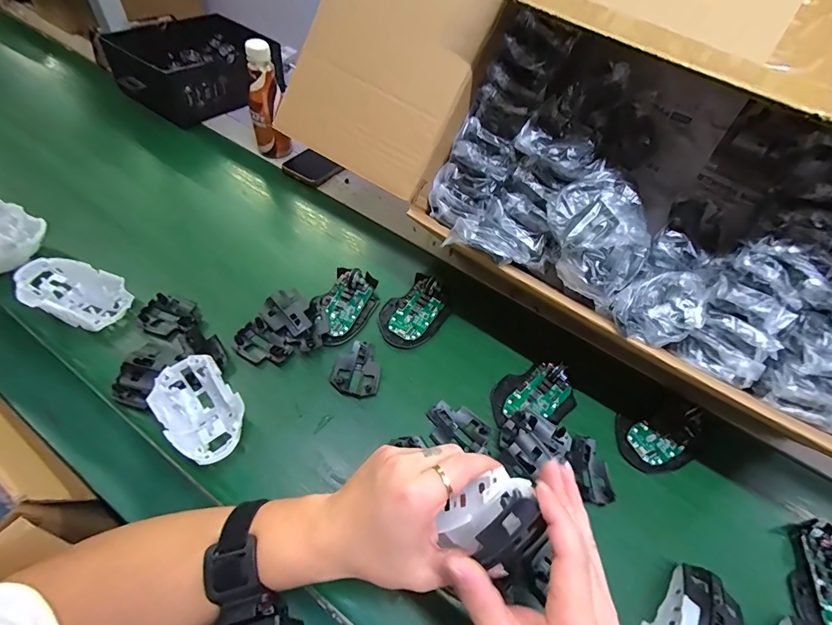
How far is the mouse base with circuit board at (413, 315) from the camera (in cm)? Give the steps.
Edge pixels: (385, 341), (441, 286)
Real span ≈ 9.9 cm
Span in pixels = √((441 - 385)² + (341 - 286)²) = 78 px
Focal length ≈ 400 px
Depth = focal length · real span / span in pixels = 400 · 9.9 / 78 = 50.8 cm
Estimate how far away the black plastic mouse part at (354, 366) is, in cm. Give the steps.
Edge pixels: (355, 340), (355, 398)
Real span ≈ 6.6 cm
Span in pixels = 398 - 340 = 58 px
Depth = focal length · real span / span in pixels = 400 · 6.6 / 58 = 45.5 cm
